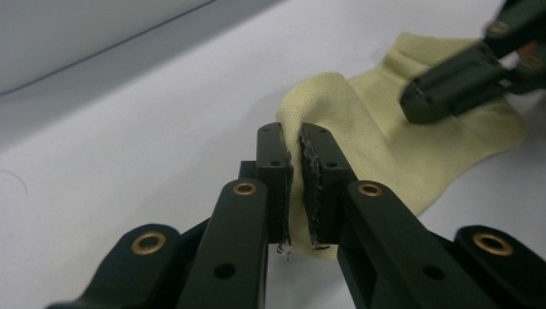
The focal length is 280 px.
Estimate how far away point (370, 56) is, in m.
0.191
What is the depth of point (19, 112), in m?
0.139
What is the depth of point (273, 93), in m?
0.166
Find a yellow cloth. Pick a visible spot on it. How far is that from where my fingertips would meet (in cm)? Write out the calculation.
Where the fingertips would meet: pixel (296, 173), depth ~ 11.4 cm
Yellow cloth: pixel (408, 156), depth ~ 14.3 cm
Forward = object depth - fingertip depth = 14.3 - 11.4 = 2.9 cm
Right of the fingertips ~ 6.0 cm
Down from the fingertips ~ -0.7 cm
Distance = sqrt(forward**2 + right**2 + down**2) = sqrt(2.9**2 + 6.0**2 + (-0.7)**2) = 6.7 cm
